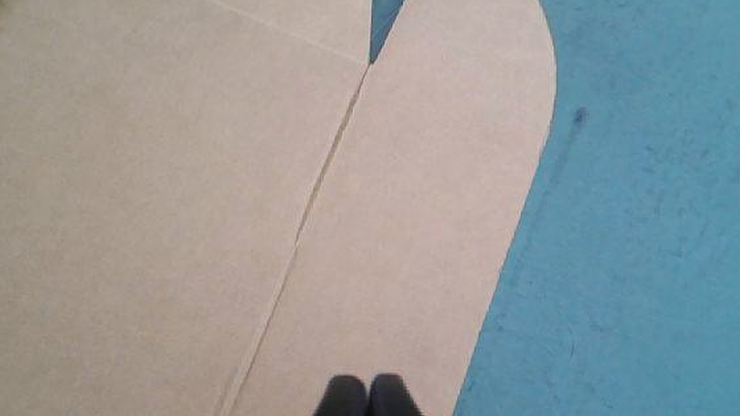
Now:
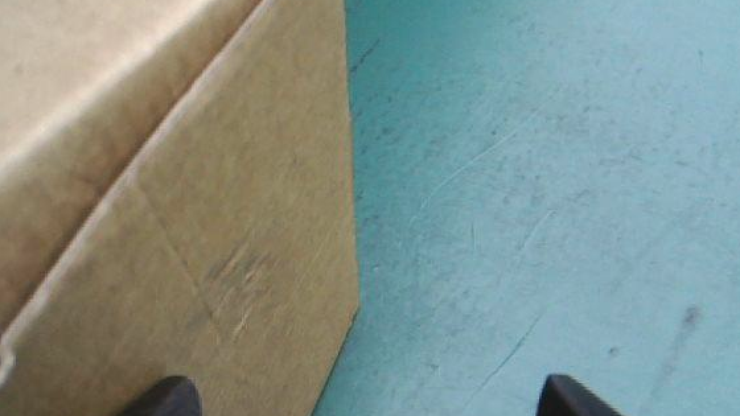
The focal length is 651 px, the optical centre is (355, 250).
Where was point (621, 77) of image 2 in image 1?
out of view
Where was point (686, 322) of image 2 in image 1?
[577, 122]
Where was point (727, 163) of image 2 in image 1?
out of view
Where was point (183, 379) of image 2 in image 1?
on the gripper
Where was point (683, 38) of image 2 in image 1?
out of view
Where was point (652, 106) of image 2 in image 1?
out of view
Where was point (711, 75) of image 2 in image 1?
out of view
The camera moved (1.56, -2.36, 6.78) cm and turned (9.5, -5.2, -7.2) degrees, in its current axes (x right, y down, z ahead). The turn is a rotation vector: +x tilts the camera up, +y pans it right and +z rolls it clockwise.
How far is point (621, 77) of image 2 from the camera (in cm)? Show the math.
Match in image 1: out of view, so can't triangulate
Depth by eye ≈ 32.8 cm
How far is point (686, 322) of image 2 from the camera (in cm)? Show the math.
Match in image 1: (577, 122)
Lens distortion: small
With the camera's turn undone = (577, 122) rotated by (-9.5, 5.2, 7.2) degrees = (649, 262)
Parallax in y = 262 − 322 = -60 px
Pixels from centre = 262 − 250 = 12 px
Depth = (focal length × move down − pixels from centre × move ahead) ÷ parallax = (651 × (-2.36) − 12 × 6.78) ÷ (-60) = (-1536.36 − 81.36) ÷ (-60) = -1617.72 ÷ (-60) = 27.0 cm
